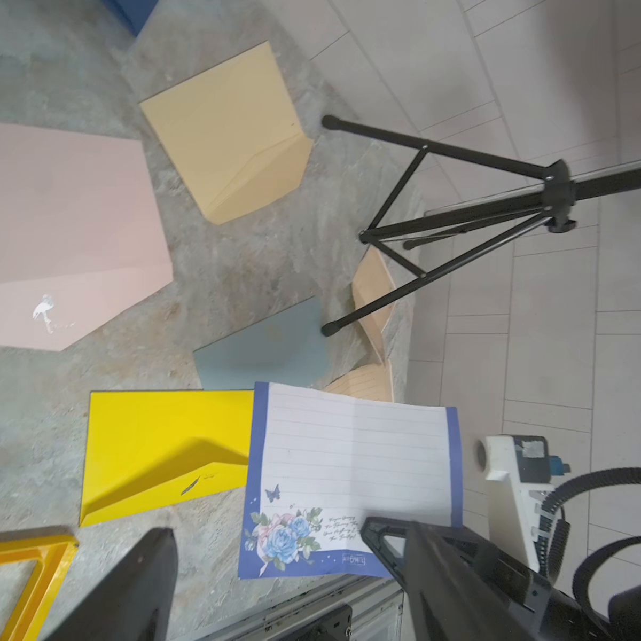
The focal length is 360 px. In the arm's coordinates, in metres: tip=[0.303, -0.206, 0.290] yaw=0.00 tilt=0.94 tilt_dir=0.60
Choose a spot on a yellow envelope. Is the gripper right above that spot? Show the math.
Yellow envelope: at (223, 118)
Spot straight below the gripper: (27, 408)
Offset right in the image ~ 0.177 m
Offset up in the image ~ 0.283 m
Image right, in the arm's axes = (cos(yaw), sin(yaw)) = (cos(0.00), sin(0.00)) = (1.000, 0.000)
Image up, in the arm's axes = (-sin(yaw), cos(yaw)) = (0.000, 1.000)
Move = offset right * image right + offset up * image up = 0.177 * (1.000, 0.000) + 0.283 * (0.000, 1.000) = (0.177, 0.283) m
Target = tip + move = (0.303, -0.206) + (0.177, 0.283) = (0.480, 0.077) m
Length of the move = sqrt(0.177**2 + 0.283**2) = 0.334 m
Lined up (within 0.02 m)? 0.334 >= 0.02, so no
